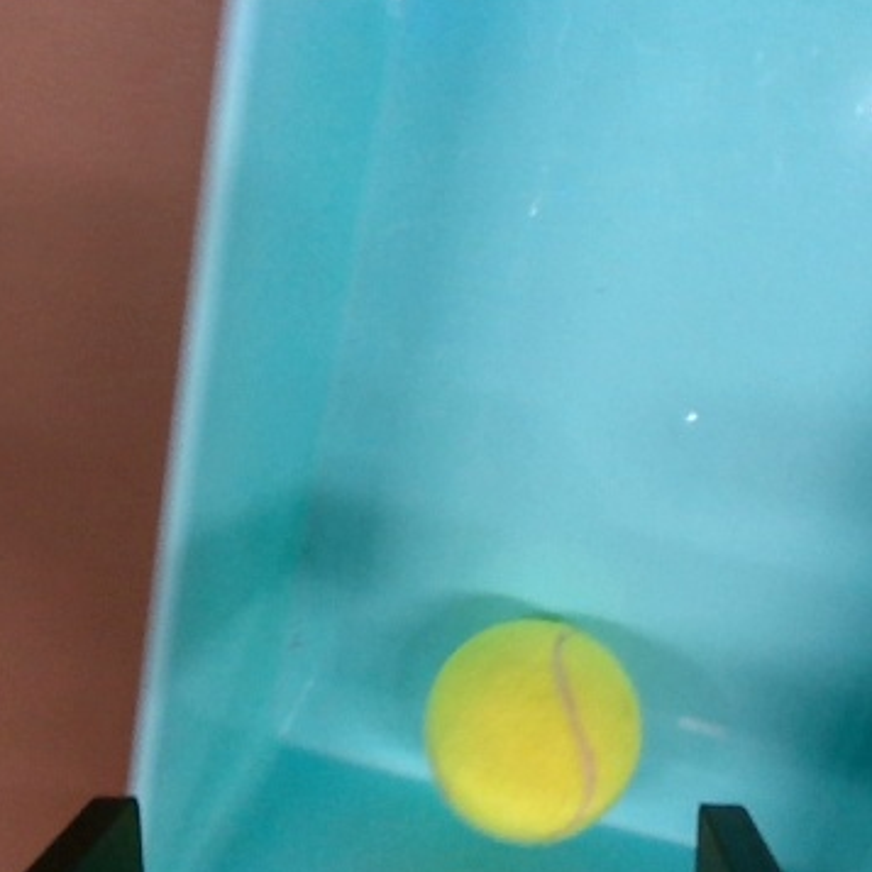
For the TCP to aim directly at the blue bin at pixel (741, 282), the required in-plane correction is 8.6 centimeters to the right and 10.4 centimeters up.
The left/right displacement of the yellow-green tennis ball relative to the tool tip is 2.5 centimeters to the right.
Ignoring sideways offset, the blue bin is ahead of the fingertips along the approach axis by 12.5 centimeters.
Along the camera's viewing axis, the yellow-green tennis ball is 27.0 centimeters out.
